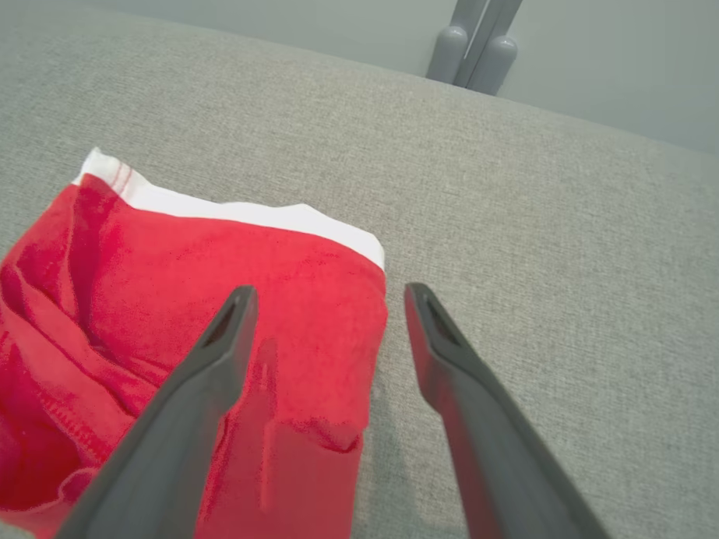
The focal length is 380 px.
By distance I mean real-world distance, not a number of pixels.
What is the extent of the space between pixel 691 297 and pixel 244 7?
2.043ft

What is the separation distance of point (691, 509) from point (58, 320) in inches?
11.61

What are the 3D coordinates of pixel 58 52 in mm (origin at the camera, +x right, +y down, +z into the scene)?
(-228, -166, 260)

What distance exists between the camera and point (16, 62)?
0.250 meters

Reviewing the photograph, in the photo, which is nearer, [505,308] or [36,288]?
[36,288]

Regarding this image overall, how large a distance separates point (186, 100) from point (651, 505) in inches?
13.82

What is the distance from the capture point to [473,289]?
22.2cm

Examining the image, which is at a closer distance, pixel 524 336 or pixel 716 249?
pixel 524 336

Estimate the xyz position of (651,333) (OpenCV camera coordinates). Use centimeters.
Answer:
(16.1, 3.6, 22.8)

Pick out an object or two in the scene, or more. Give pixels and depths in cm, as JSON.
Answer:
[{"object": "garment", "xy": [168, 329], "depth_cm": 14.9}]

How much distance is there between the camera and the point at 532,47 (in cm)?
52.3

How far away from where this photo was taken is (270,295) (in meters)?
0.160

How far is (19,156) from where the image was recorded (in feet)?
0.711

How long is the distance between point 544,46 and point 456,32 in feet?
0.382

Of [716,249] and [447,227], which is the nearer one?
[447,227]

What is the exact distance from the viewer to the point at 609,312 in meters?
0.229

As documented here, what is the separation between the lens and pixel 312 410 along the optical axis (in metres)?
0.144

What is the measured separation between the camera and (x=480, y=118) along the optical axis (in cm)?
28.6
